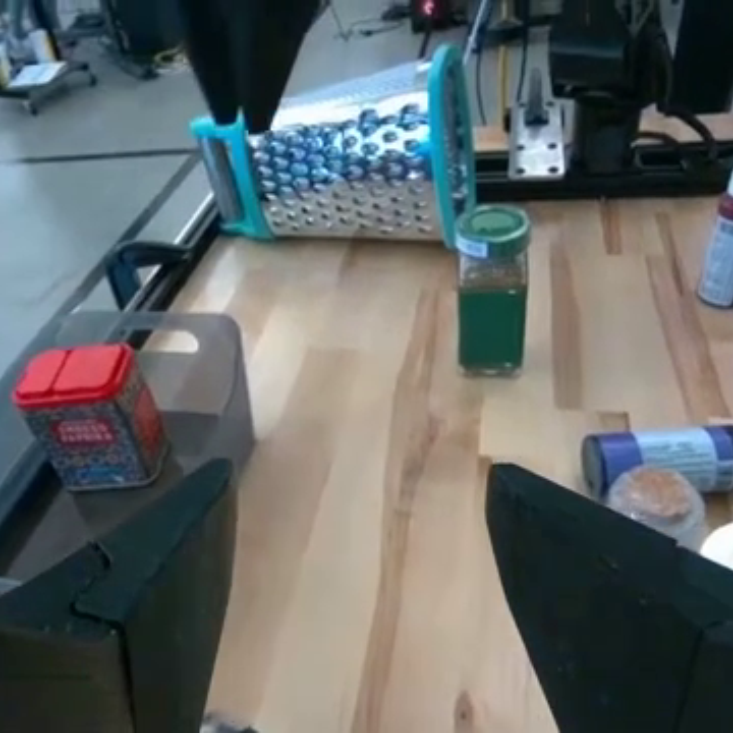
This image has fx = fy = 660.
What's the planar correction from the current tool axis to the green-lidded jar near <493, 227>? Tell me briefly.
It needs 10.2 centimetres right and 0.3 centimetres up.
Looking at this frame, how far are the fingertips from the container near <82, 396>? Tell me briefly.
Roughly 29.3 centimetres.
